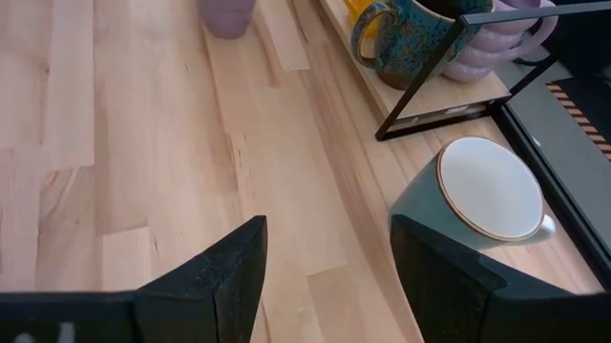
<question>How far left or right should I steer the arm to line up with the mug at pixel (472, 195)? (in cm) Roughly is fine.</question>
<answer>13 right</answer>
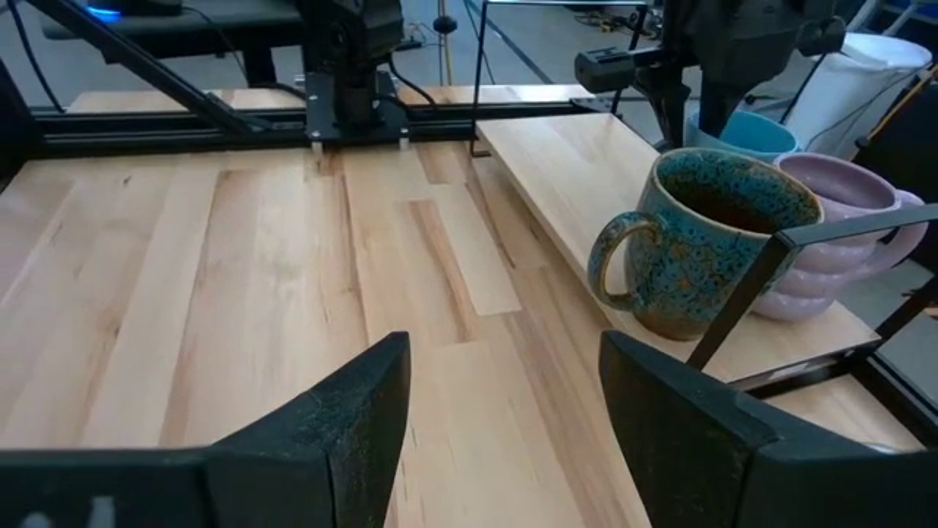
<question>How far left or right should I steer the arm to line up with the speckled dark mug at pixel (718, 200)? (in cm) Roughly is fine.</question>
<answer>17 right</answer>
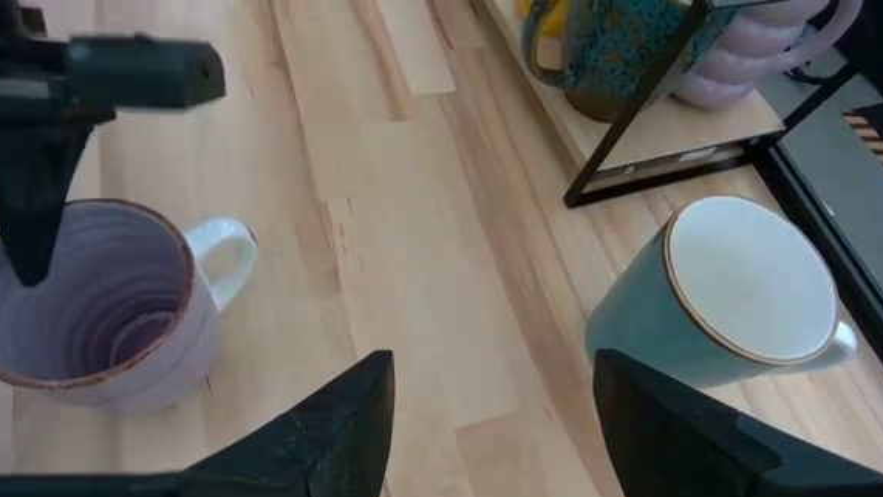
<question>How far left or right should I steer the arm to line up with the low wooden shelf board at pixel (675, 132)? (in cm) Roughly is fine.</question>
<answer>16 right</answer>
